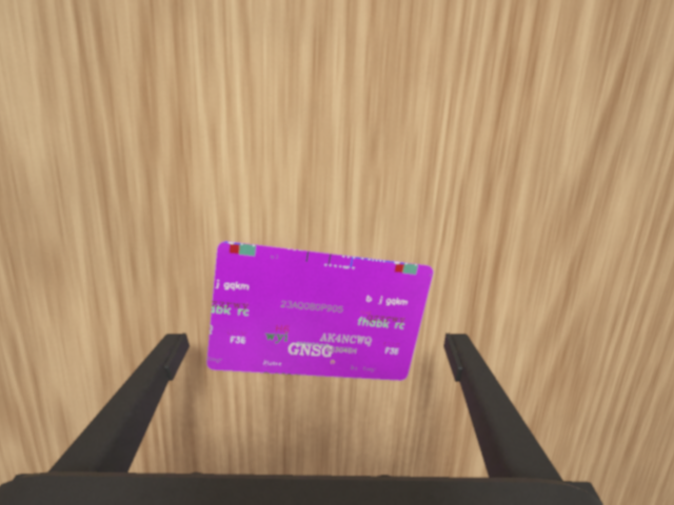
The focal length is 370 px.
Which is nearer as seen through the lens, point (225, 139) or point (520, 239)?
point (225, 139)

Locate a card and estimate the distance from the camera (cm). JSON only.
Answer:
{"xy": [314, 312], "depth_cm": 14.9}

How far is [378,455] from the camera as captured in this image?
176 mm

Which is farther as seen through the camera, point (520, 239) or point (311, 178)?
point (520, 239)

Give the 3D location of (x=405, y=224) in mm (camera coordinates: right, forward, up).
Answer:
(27, 146, 11)

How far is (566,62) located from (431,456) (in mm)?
179

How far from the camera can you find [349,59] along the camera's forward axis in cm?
12.6

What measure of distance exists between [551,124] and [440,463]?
16.1cm

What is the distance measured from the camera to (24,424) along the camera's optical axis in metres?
0.143

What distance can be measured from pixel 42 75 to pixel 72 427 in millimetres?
130

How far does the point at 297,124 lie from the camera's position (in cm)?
12.9

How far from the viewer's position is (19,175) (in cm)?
11.9

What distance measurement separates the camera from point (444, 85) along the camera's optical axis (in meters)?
0.134

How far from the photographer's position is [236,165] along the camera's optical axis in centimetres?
13.0

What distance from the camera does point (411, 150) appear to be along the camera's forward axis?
139 mm

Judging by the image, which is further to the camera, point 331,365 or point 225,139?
point 331,365

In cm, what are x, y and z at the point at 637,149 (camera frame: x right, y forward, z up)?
(12.2, 15.4, 4.2)
